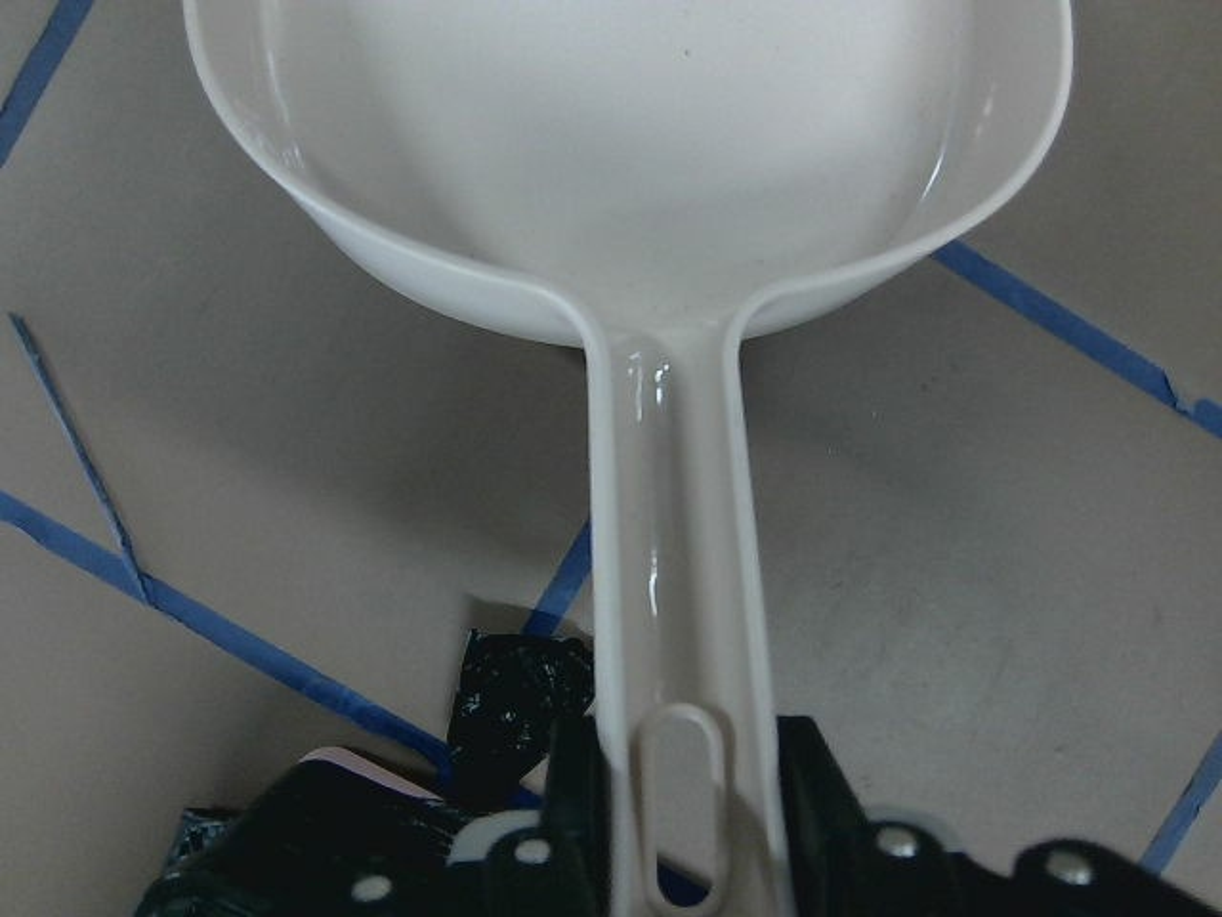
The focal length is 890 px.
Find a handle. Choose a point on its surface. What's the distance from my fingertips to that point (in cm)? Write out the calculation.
Where the fingertips would meet: at (684, 779), depth ≈ 16.0 cm
Handle: at (680, 648), depth ≈ 15.1 cm
Ahead = object depth - fingertip depth = 15.1 - 16.0 = -0.9 cm
Right of the fingertips ≈ -0.1 cm
Down from the fingertips ≈ -2.6 cm
Straight-line distance = sqrt(ahead^2 + right^2 + down^2) = sqrt((-0.9)^2 + (-0.1)^2 + (-2.6)^2) = 2.8 cm
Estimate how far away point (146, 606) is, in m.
0.304
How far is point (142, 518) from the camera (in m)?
0.302
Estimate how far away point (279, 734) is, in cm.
30.8
